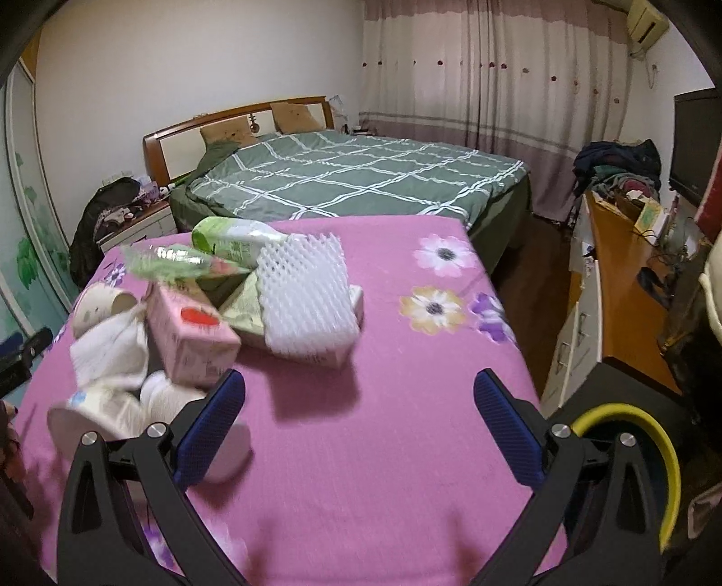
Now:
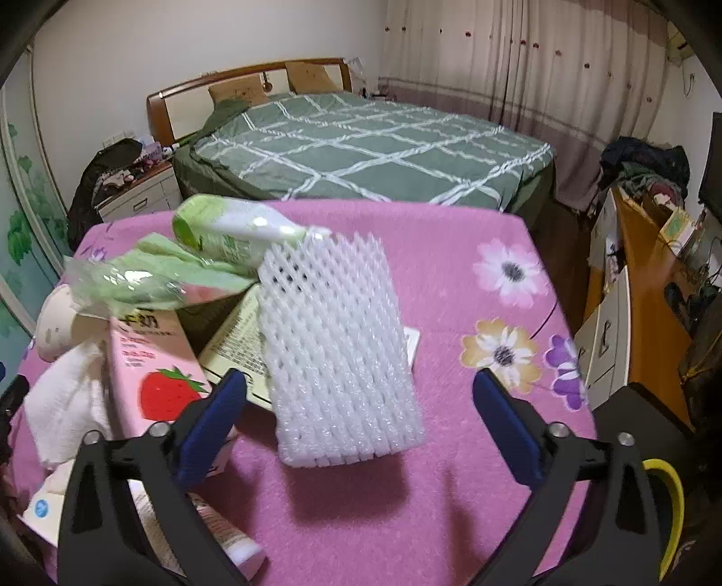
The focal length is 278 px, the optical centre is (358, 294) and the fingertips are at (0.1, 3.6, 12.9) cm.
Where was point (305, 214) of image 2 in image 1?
[288, 227]
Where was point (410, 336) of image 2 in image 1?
[354, 289]
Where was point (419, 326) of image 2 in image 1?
[364, 288]
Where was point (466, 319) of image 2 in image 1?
[405, 286]
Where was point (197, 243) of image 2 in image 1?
[211, 249]
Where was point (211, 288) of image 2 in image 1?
[228, 265]
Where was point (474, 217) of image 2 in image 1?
[418, 221]
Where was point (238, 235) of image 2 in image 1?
[241, 241]
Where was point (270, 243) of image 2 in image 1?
[264, 243]
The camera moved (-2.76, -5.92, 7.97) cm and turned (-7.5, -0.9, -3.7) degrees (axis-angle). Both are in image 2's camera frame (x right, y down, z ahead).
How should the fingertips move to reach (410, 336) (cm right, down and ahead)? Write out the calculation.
Same point in image 1: (354, 289)
Lens distortion: small
Without the rotation = (354, 289) rotated by (7.5, 0.9, 3.7) degrees = (360, 252)
Parallax in y = 252 − 336 = -84 px
Pixels from centre = 252 − 294 = -42 px
Depth = (focal length × move down − pixels from centre × move ahead) ÷ parallax = (278 × (-5.92) − (-42) × 7.97) ÷ (-84) = (-1645.76 − (-334.74)) ÷ (-84) = -1311.02 ÷ (-84) = 15.6 cm
Right of the camera = (x − centre x) × depth ÷ focal length = (410 − 358) × 15.6 ÷ 278 = 2.9 cm
Down from the camera = (y − centre y) × depth ÷ focal length = (336 − 294) × 15.6 ÷ 278 = 2.4 cm
Offset = (right, down, depth) − fingertips = (2.9, 2.4, 15.6) − (0.1, 3.6, 12.9) = (2.8, -1.2, 2.7) cm
Between the fingers? no
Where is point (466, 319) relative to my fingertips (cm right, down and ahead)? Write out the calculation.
Same point in image 1: (405, 286)
Lens distortion: small
Without the rotation = (405, 286) rotated by (7.5, 0.9, 3.7) degrees = (412, 252)
Parallax in y = 252 − 319 = -67 px
Pixels from centre = 252 − 294 = -42 px
Depth = (focal length × move down − pixels from centre × move ahead) ÷ parallax = (278 × (-5.92) − (-42) × 7.97) ÷ (-67) = (-1645.76 − (-334.74)) ÷ (-67) = -1311.02 ÷ (-67) = 19.6 cm
Right of the camera ≈ 8.2 cm
Down from the camera ≈ 1.9 cm
Offset = (right, down, depth) − fingertips = (8.2, 1.9, 19.6) − (0.1, 3.6, 12.9) = (8.1, -1.7, 6.7) cm
Between the fingers? no
